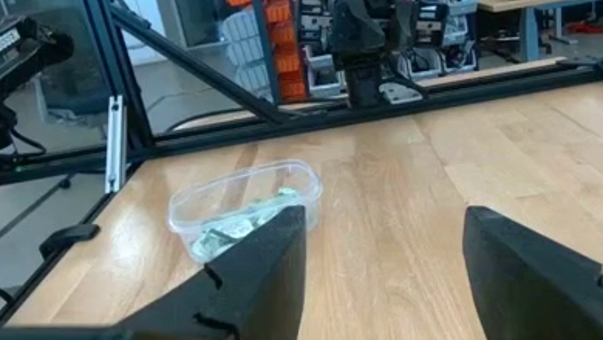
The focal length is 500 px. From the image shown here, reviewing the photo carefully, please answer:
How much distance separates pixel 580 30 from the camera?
13.262 feet

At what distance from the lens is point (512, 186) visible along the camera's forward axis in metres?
0.489

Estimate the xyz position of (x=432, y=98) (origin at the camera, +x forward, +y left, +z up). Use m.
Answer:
(0.741, -0.199, 0.109)

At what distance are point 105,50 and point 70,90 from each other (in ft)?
9.227

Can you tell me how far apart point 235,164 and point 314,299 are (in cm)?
34.1

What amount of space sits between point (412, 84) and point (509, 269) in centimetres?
70.4

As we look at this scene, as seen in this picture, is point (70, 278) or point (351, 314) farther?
point (70, 278)

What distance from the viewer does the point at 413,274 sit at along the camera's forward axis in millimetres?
394

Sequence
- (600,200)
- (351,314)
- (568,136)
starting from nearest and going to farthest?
1. (351,314)
2. (600,200)
3. (568,136)

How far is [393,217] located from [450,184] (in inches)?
3.33

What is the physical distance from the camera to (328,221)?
0.500 metres

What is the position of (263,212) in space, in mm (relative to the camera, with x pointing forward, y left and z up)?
(503, 36, -41)

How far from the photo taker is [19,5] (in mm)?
4673

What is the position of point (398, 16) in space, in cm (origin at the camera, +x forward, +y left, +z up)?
(55.5, -11.1, 17.6)

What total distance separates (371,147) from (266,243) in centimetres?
58.0

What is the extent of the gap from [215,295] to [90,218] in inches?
23.78

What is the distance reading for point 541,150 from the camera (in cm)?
54.8

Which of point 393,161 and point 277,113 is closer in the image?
point 393,161

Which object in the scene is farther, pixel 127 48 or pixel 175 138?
pixel 175 138

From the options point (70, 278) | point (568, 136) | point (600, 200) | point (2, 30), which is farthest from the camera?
point (2, 30)

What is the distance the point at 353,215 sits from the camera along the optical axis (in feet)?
1.640

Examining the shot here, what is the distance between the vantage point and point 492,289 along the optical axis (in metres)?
0.090

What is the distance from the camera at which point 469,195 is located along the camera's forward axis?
19.18 inches
